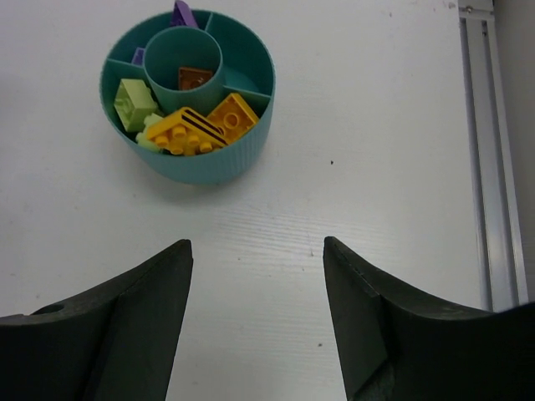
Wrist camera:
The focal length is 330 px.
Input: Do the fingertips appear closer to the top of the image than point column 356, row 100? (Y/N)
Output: N.
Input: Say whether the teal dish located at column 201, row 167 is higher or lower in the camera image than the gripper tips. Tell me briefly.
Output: In the camera image, the teal dish located at column 201, row 167 appears higher than the gripper tips.
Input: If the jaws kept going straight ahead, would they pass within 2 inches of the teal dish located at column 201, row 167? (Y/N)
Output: N
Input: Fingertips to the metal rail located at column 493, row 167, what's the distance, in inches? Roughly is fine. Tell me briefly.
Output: I estimate 15 inches.
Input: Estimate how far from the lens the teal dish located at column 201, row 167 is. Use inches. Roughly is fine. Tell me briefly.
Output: Approximately 11 inches.
